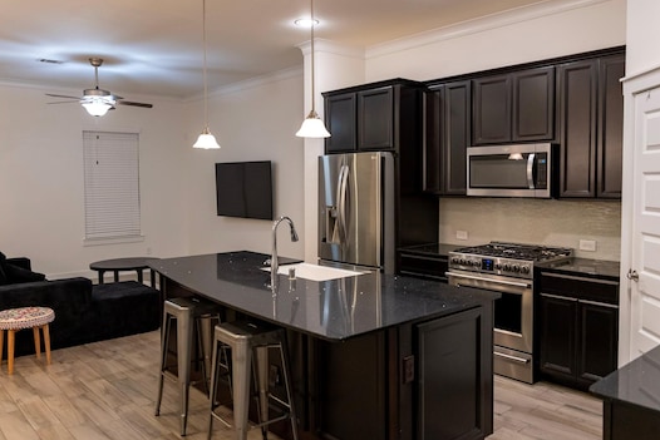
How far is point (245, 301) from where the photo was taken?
277cm

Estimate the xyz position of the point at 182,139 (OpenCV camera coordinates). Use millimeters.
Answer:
(-2446, -1336, 8971)

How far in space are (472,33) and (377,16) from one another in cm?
90

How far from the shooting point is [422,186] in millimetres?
4934

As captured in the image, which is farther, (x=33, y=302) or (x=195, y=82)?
(x=195, y=82)

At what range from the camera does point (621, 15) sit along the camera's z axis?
3811 mm

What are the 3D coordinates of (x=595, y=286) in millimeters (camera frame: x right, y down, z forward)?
(1789, 448, 3603)

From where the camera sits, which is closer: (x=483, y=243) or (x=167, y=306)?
(x=167, y=306)

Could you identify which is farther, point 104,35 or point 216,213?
point 216,213

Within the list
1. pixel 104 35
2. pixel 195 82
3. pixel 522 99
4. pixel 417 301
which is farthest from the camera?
pixel 195 82

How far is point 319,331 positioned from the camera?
86.8 inches

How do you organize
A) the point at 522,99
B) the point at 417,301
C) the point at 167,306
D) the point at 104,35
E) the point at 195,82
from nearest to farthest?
the point at 417,301 < the point at 167,306 < the point at 522,99 < the point at 104,35 < the point at 195,82

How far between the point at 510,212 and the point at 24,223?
6.42 meters

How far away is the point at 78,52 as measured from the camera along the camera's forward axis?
5.74 meters

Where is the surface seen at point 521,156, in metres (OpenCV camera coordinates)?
(1.49, -0.50, 4.15)

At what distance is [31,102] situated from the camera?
7.50 metres

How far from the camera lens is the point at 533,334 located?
3.97 m

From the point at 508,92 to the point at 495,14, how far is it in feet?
2.51

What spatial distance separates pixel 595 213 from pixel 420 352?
7.59 ft

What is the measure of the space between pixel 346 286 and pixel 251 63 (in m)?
4.05

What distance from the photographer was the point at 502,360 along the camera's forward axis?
13.7 feet

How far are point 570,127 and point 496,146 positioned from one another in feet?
1.98

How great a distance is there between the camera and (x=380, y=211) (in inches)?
187
